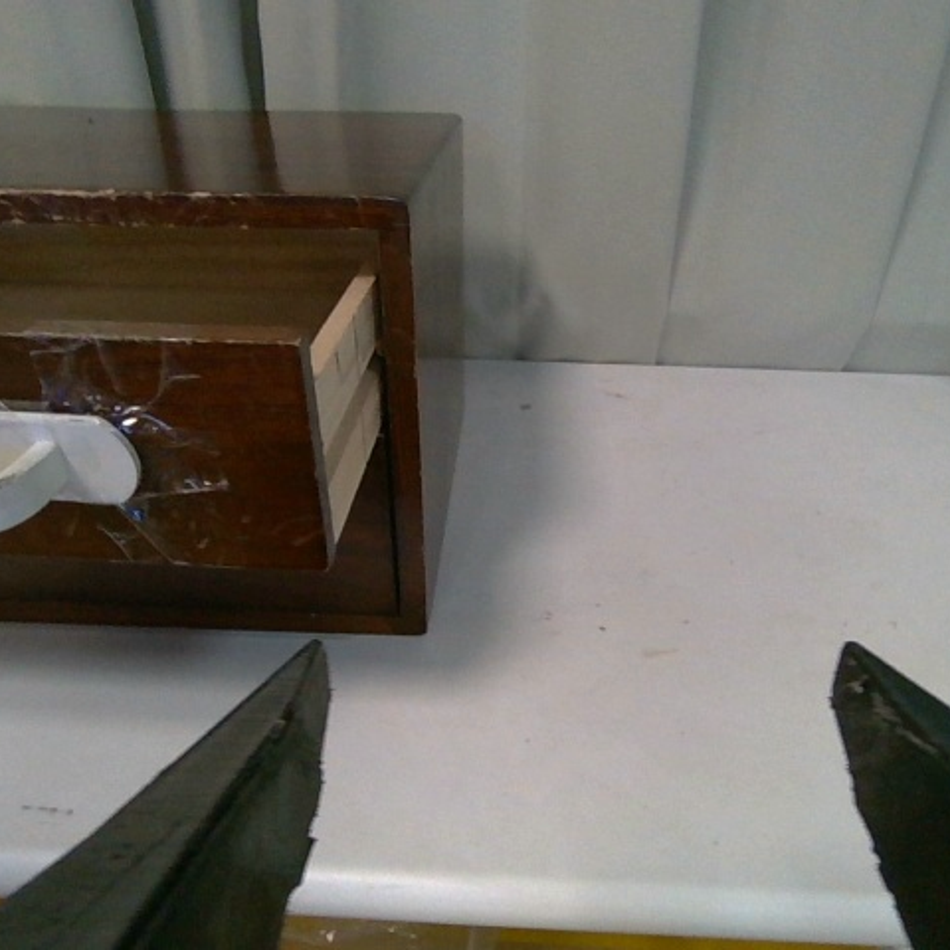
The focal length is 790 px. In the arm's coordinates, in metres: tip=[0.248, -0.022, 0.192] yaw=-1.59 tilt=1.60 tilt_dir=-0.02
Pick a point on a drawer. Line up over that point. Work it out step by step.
Drawer: at (220, 345)
Where the gripper would land: below the picture
Gap right in the picture ≈ -0.083 m
Gap up in the picture ≈ 0.124 m
Picture right, in the arm's axes = (cos(yaw), sin(yaw)) = (cos(-1.59), sin(-1.59)) = (-0.019, -1.000)
Picture up, in the arm's axes = (-sin(yaw), cos(yaw)) = (1.000, -0.019)
Move = gap right × picture right + gap up × picture up = -0.083 × (-0.019, -1.000) + 0.124 × (1.000, -0.019) = (0.126, 0.081) m
Target = tip + move = (0.248, -0.022) + (0.126, 0.081) = (0.374, 0.059) m
Length of the move = √(0.126² + 0.081²) = 0.150 m
Lined up before moving (within 0.02 m)? 0.150 ≥ 0.02, so no
